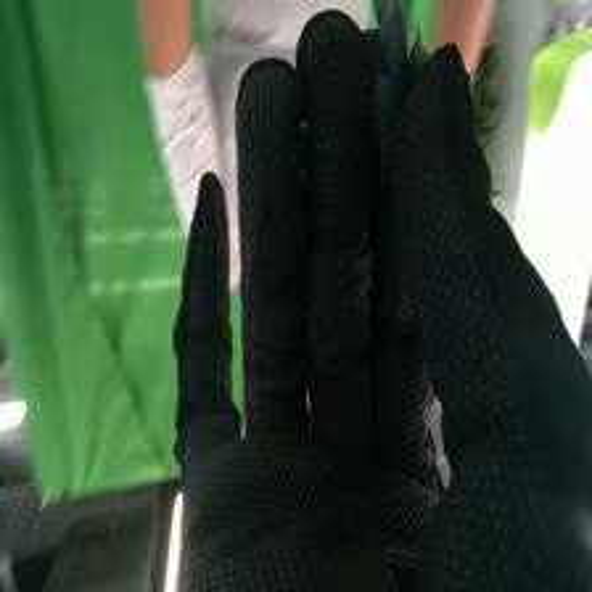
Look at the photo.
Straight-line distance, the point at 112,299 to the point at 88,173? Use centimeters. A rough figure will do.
They're about 27 cm apart.
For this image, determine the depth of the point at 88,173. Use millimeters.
It's 1007 mm away.
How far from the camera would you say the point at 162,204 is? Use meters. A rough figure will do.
Its depth is about 1.10 m.
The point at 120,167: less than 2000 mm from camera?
yes
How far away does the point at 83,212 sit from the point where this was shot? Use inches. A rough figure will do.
That's 41 in.
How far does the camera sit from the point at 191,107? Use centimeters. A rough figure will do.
Looks like 55 cm.
